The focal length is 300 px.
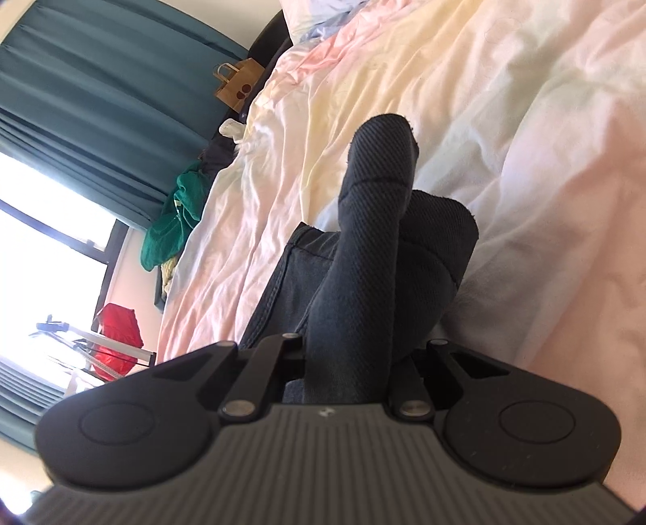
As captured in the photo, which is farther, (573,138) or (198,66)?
(198,66)

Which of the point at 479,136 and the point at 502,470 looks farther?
the point at 479,136

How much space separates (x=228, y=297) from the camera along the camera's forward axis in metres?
0.41

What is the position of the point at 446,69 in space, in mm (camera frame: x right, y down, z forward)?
(105, -161, 219)

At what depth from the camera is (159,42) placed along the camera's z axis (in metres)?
1.28

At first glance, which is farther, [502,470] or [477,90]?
[477,90]

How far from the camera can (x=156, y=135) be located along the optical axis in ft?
4.55

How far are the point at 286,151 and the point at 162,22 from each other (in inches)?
70.86

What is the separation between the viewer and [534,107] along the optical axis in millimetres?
142

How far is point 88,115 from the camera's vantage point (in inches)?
44.74

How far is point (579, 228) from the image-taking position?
0.328 ft

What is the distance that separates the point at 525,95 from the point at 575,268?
131 millimetres

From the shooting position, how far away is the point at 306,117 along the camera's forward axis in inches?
17.55

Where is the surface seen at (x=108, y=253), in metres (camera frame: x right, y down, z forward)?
(-1.308, 0.021, 1.448)

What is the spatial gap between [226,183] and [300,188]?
27.6 cm

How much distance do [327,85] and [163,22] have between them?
1.75 m

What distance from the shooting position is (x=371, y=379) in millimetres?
68
